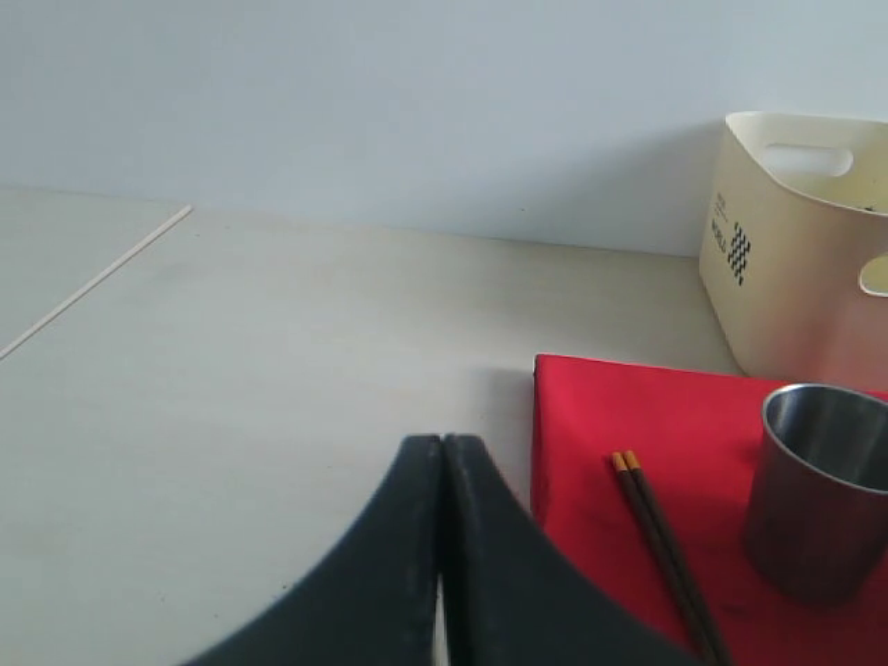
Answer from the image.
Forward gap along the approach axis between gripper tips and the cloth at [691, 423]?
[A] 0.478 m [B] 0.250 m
B
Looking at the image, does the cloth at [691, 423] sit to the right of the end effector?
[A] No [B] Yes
B
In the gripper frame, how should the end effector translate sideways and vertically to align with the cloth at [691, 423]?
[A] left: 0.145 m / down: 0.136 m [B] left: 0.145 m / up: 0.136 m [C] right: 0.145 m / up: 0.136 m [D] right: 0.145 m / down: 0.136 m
D
